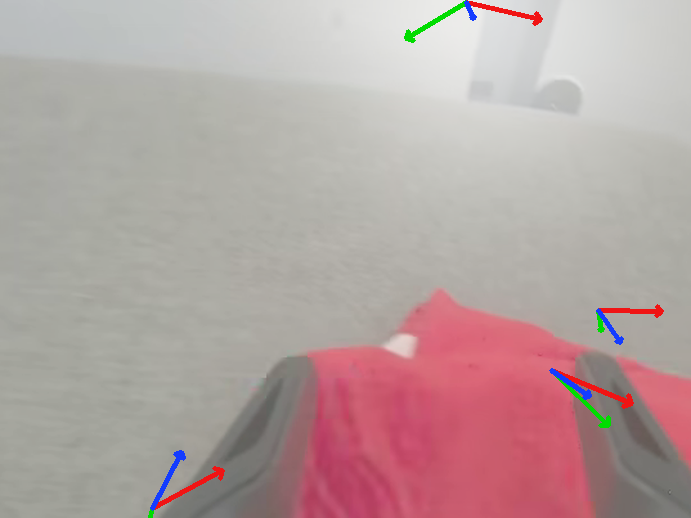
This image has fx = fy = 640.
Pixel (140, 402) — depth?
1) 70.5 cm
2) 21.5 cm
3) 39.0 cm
2) 21.5 cm
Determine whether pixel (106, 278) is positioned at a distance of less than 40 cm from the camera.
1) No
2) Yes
2) Yes
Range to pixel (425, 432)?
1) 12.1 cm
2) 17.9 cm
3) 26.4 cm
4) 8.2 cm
2) 17.9 cm
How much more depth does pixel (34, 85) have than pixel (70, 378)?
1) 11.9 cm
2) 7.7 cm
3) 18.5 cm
1) 11.9 cm
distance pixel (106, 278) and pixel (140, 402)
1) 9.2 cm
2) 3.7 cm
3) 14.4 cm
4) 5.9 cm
4) 5.9 cm
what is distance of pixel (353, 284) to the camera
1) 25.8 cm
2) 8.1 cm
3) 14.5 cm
1) 25.8 cm
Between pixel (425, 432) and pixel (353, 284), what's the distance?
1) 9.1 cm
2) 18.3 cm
1) 9.1 cm
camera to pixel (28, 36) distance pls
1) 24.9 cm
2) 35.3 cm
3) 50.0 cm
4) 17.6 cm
3) 50.0 cm
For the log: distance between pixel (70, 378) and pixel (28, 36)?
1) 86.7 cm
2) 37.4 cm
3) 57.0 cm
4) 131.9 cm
2) 37.4 cm
